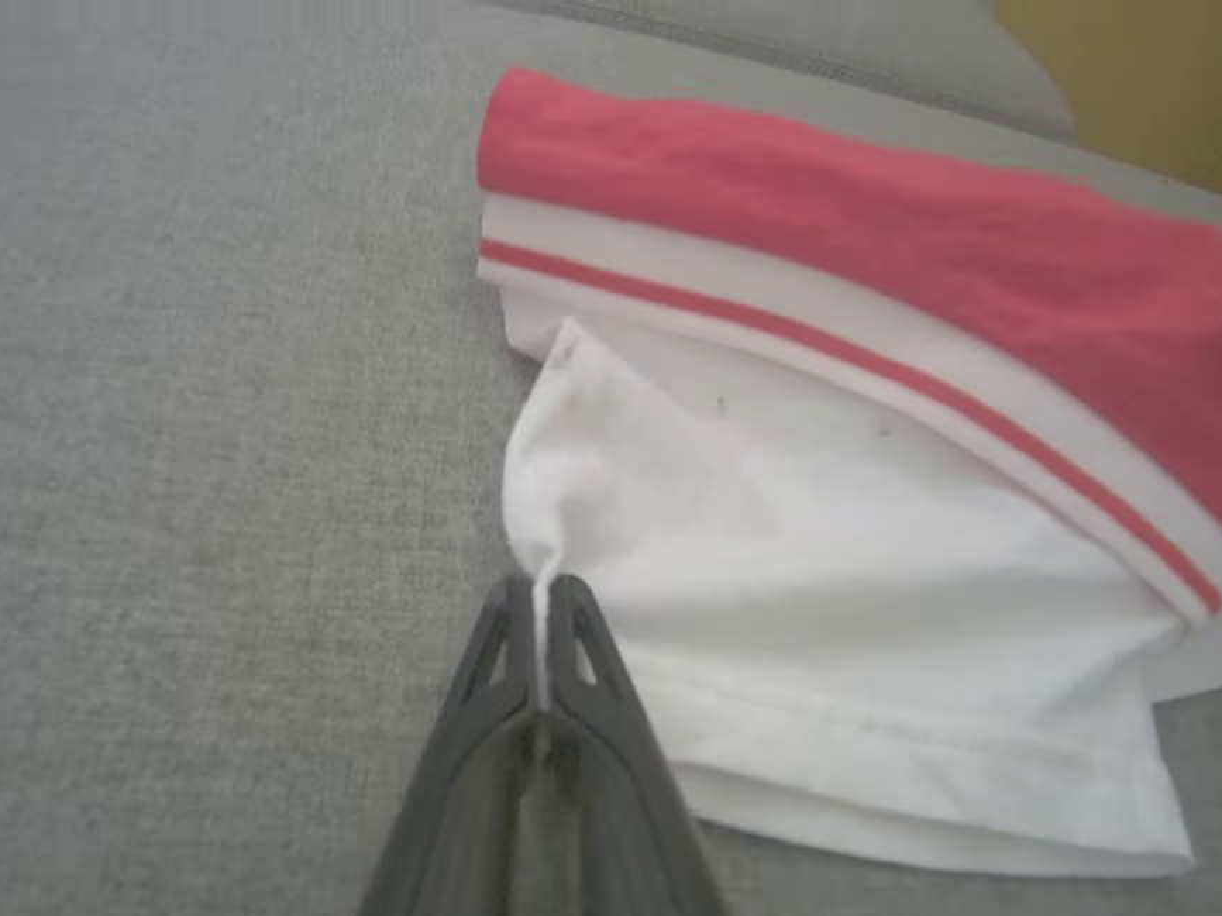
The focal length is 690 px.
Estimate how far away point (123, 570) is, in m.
0.105
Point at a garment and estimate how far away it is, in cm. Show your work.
Pixel: (928, 554)
Edges: (861, 854), (997, 170)
Size in pixels = sqrt((997 - 861)**2 + (854 - 170)**2) = 697 px
Real size ~ 12.5 cm
Depth = focal length * real size / size in pixels = 690 * 12.5 / 697 = 12.4 cm
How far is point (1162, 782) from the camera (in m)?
0.120
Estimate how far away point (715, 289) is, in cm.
13.3
